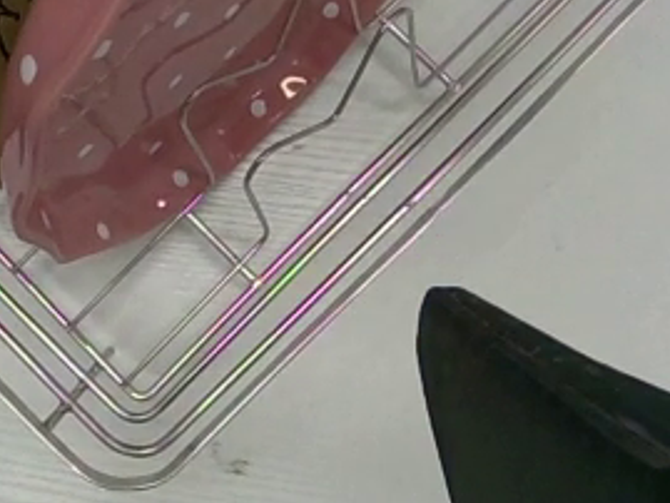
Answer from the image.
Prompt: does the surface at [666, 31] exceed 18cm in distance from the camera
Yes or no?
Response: yes

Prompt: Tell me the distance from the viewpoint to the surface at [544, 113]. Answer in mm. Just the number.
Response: 416

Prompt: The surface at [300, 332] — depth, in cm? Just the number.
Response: 39.6

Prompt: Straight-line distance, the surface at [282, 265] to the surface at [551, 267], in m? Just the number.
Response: 0.109

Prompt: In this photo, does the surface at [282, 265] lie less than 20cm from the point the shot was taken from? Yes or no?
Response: no

